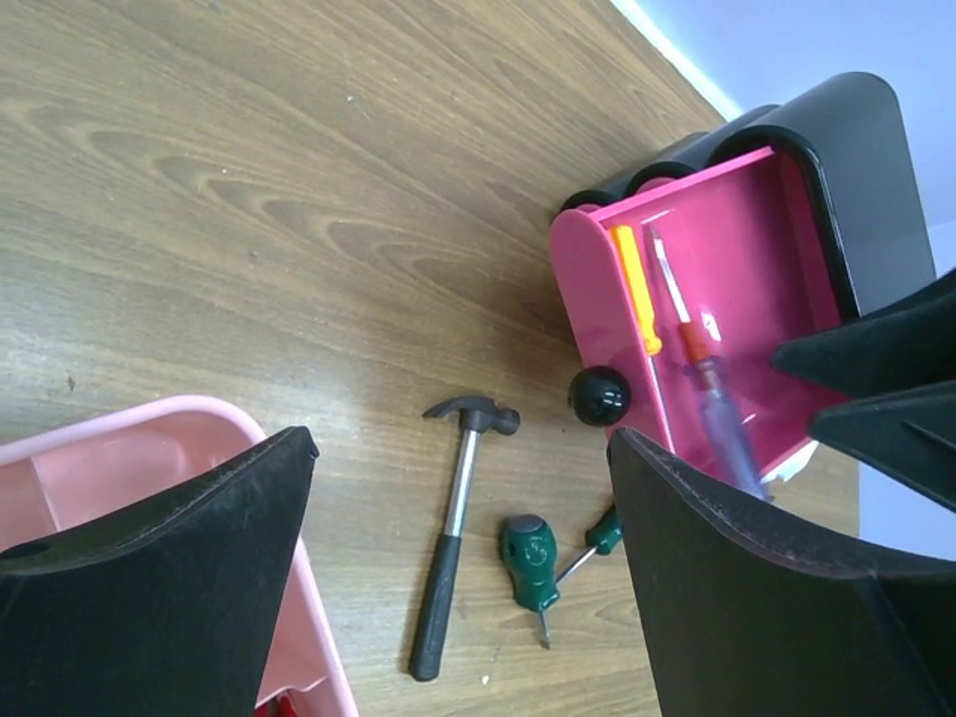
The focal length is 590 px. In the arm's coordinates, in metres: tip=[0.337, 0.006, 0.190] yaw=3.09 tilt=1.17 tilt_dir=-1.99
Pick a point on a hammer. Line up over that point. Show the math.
Hammer: at (451, 539)
Spot straight below the gripper: (234, 448)
Gap right in the image ≈ 0.125 m
Gap up in the image ≈ -0.052 m
Image right, in the arm's axes = (cos(yaw), sin(yaw)) = (cos(3.09), sin(3.09)) = (-0.999, 0.052)
Image up, in the arm's axes = (-sin(yaw), cos(yaw)) = (-0.052, -0.999)
Move = gap right * image right + gap up * image up = 0.125 * (-0.999, 0.052) + (-0.052) * (-0.052, -0.999) = (-0.122, 0.058) m
New position = tip + move = (0.337, 0.006) + (-0.122, 0.058) = (0.215, 0.064) m
Distance to move = sqrt((-0.122)^2 + 0.058^2) = 0.135 m
Lined up to begin with (within 0.02 m)? 0.135 >= 0.02, so no
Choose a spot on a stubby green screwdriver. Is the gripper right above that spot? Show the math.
Stubby green screwdriver: at (526, 557)
Spot straight below the gripper: (234, 448)
Gap right in the image ≈ 0.173 m
Gap up in the image ≈ -0.066 m
Image right, in the arm's axes = (cos(yaw), sin(yaw)) = (cos(3.09), sin(3.09)) = (-0.999, 0.052)
Image up, in the arm's axes = (-sin(yaw), cos(yaw)) = (-0.052, -0.999)
Move = gap right * image right + gap up * image up = 0.173 * (-0.999, 0.052) + (-0.066) * (-0.052, -0.999) = (-0.169, 0.075) m
New position = tip + move = (0.337, 0.006) + (-0.169, 0.075) = (0.168, 0.081) m
Distance to move = sqrt((-0.169)^2 + 0.075^2) = 0.185 m
Lined up (within 0.02 m)? 0.185 >= 0.02, so no
